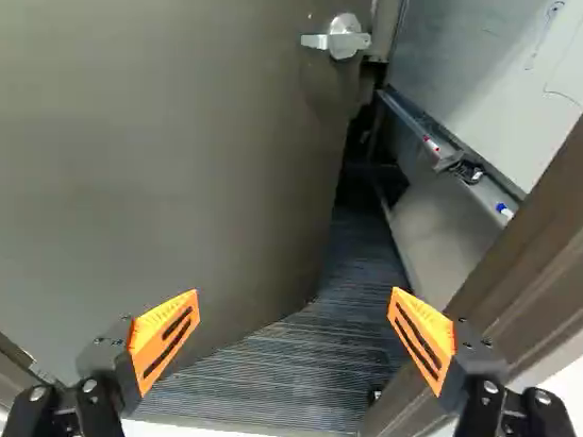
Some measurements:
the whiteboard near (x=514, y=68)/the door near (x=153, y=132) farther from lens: whiteboard
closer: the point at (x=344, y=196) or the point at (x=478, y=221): point at (x=478, y=221)
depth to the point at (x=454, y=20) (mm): 1076
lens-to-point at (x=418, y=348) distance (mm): 140
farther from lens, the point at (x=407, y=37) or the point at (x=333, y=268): point at (x=407, y=37)
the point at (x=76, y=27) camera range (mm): 371
